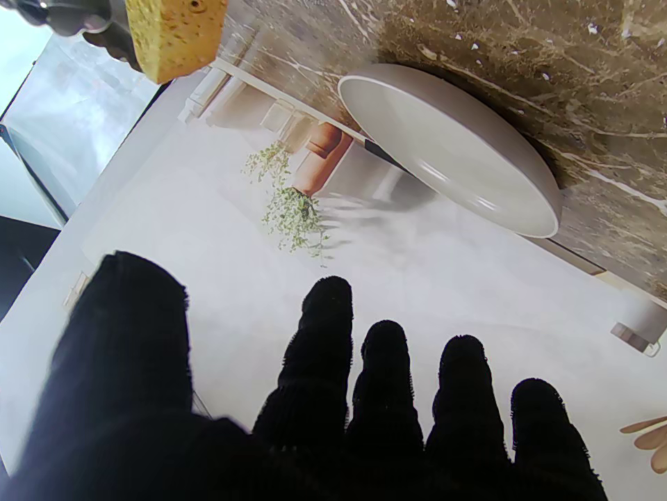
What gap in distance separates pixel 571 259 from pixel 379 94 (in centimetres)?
40.6

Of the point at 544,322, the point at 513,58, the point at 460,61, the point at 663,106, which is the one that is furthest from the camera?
the point at 544,322

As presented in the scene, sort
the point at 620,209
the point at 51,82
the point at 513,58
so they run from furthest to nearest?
the point at 51,82 > the point at 620,209 > the point at 513,58

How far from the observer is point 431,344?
63.7 cm

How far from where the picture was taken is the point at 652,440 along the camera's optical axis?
45.8 cm

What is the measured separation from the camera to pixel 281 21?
42.7 cm

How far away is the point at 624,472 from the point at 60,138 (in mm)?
2020

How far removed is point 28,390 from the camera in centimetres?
107.2

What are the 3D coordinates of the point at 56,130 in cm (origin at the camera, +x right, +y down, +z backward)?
(-112.4, -48.7, -163.8)

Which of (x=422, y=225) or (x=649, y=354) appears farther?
(x=422, y=225)

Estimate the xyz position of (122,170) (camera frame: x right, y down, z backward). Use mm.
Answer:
(-640, -244, -1215)

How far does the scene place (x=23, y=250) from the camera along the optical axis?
9.654 ft

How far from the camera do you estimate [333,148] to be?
2.714ft

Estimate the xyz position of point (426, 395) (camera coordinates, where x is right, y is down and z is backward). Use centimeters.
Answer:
(15.8, 24.2, -62.0)

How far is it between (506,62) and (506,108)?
5.5cm

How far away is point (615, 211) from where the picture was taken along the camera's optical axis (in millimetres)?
311

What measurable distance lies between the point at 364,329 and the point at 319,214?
26.1 centimetres

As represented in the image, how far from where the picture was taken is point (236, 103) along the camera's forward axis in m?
1.039

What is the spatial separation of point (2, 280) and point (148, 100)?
242.5cm

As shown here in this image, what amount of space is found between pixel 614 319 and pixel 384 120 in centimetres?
44.0

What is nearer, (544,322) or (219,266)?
(544,322)

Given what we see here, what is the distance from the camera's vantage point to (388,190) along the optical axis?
0.742 metres

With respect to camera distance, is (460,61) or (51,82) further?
(51,82)
